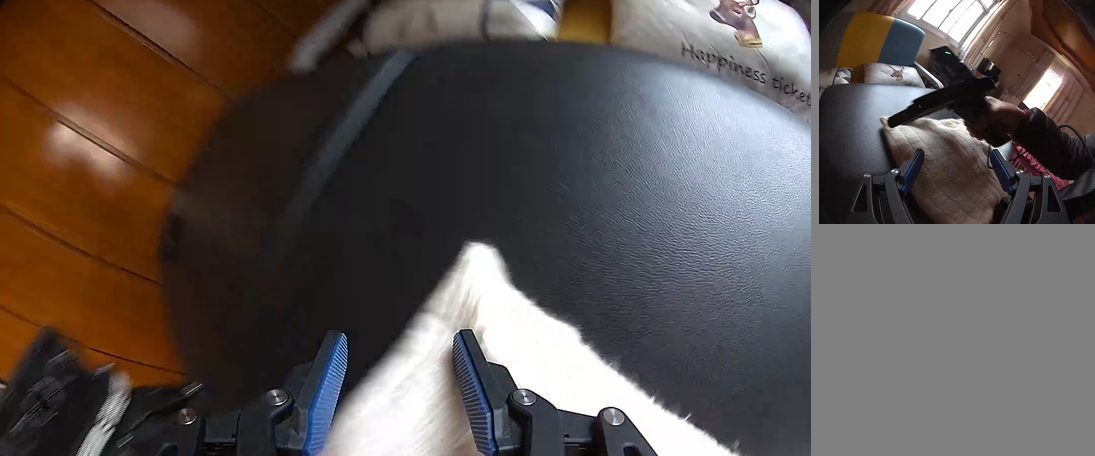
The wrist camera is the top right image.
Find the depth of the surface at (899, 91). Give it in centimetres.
about 37.1 centimetres
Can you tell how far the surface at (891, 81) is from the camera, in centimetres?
about 58.4 centimetres
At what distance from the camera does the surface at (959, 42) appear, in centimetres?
about 142.6 centimetres
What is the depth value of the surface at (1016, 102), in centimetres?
about 257.8 centimetres
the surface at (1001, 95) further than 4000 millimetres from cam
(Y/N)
N
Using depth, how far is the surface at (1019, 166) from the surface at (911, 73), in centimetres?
about 133.8 centimetres
